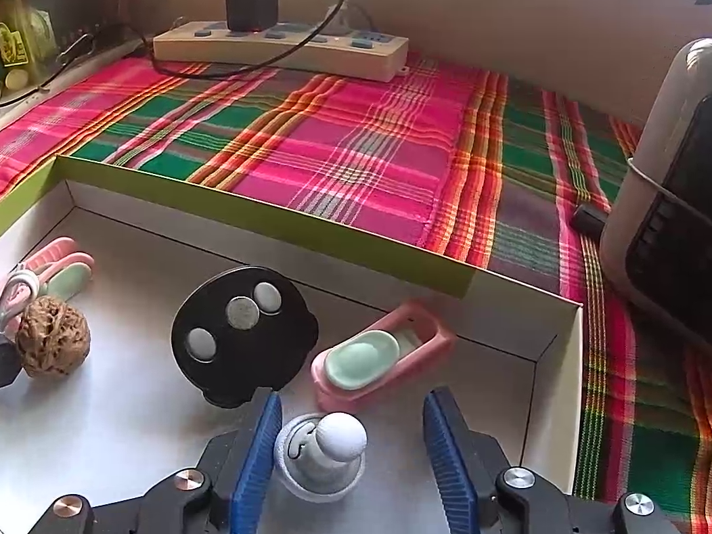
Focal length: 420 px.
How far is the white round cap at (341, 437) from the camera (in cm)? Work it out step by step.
True size ≈ 1.3 cm
Endpoints: (315, 437), (366, 437)
Apparent size = 366 - 315 = 51 px
Depth = focal length * true size / apparent size = 420 * 1.3 / 51 = 10.7 cm
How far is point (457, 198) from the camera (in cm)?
21.3
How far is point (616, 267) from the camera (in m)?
0.161
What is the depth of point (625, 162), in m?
0.275
